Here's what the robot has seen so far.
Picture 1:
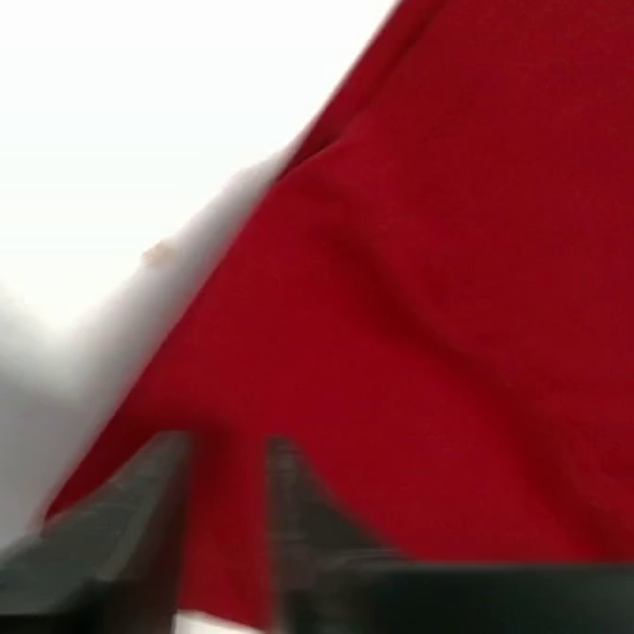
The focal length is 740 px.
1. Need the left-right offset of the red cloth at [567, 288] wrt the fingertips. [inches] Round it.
Right 4 inches
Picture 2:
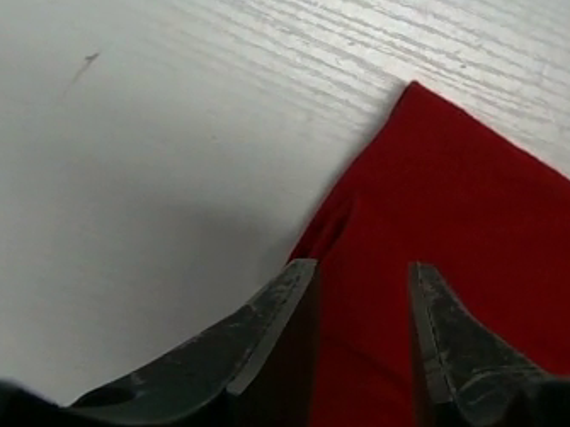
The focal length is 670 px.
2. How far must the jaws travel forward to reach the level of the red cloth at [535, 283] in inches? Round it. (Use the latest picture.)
About 2 inches
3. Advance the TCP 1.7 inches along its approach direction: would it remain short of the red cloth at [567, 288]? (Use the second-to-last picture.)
Yes
